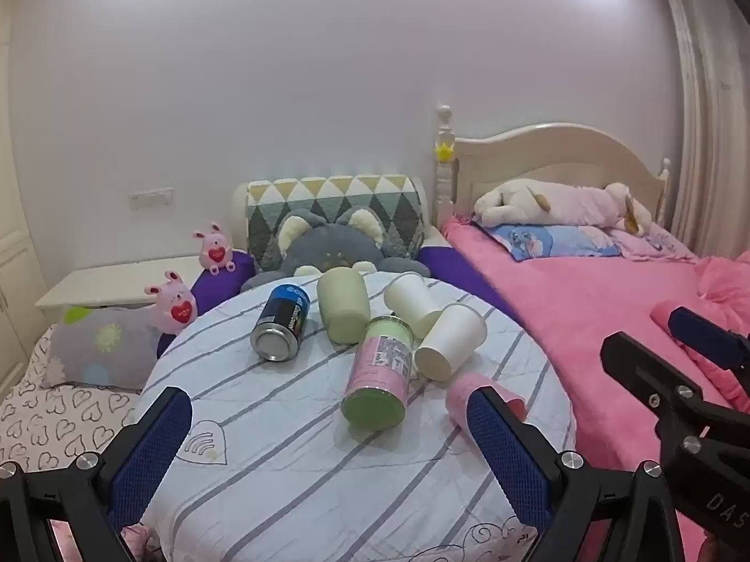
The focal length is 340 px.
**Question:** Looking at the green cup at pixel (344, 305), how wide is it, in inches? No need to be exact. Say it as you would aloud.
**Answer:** three inches

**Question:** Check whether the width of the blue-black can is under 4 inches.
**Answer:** yes

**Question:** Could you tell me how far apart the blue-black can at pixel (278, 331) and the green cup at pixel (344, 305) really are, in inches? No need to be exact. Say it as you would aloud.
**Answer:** four inches

